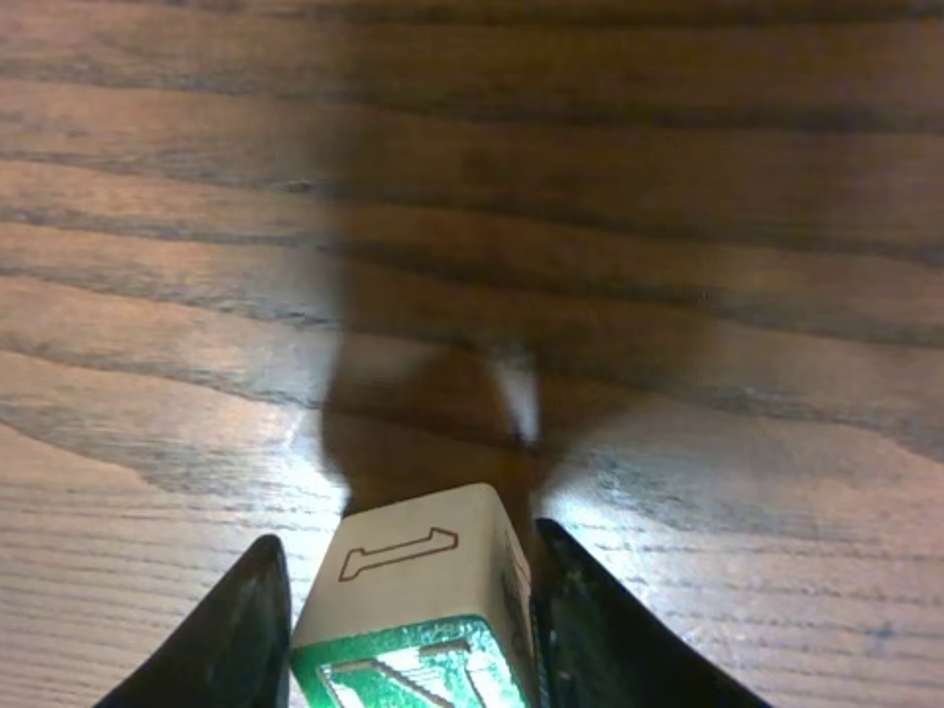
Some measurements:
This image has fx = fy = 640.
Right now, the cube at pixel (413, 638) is 1.4 cm from the gripper tips.
